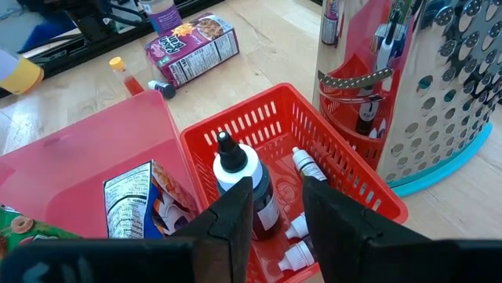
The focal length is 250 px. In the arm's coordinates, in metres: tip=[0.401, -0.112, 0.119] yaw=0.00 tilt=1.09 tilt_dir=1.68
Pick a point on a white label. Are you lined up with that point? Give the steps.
White label: at (268, 214)
Where the gripper would land if lowered straight down: (295, 255)
Error right in the picture ≈ -0.014 m
Error up in the picture ≈ 0.020 m
Picture right, in the arm's axes = (cos(yaw), sin(yaw)) = (cos(0.00), sin(0.00)) = (1.000, 0.000)
Picture up, in the arm's axes = (-sin(yaw), cos(yaw)) = (0.000, 1.000)
Move = error right · picture right + error up · picture up = -0.014 · (1.000, 0.000) + 0.020 · (0.000, 1.000) = (-0.014, 0.020) m
New position = tip + move = (0.401, -0.112) + (-0.014, 0.020) = (0.387, -0.092) m
Length of the move = √((-0.014)² + 0.020²) = 0.024 m
Lined up (within 0.02 m)? 0.024 ≥ 0.02, so no
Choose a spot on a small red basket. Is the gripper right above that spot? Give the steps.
Small red basket: at (345, 171)
Where the gripper would land if lowered straight down: (295, 255)
Error right in the picture ≈ 0.044 m
Error up in the picture ≈ 0.049 m
Picture right, in the arm's axes = (cos(yaw), sin(yaw)) = (cos(0.00), sin(0.00)) = (1.000, 0.000)
Picture up, in the arm's axes = (-sin(yaw), cos(yaw)) = (0.000, 1.000)
Move = error right · picture right + error up · picture up = 0.044 · (1.000, 0.000) + 0.049 · (0.000, 1.000) = (0.044, 0.049) m
New position = tip + move = (0.401, -0.112) + (0.044, 0.049) = (0.445, -0.063) m
Length of the move = √(0.044² + 0.049²) = 0.066 m
Lined up (within 0.02 m)? 0.066 ≥ 0.02, so no
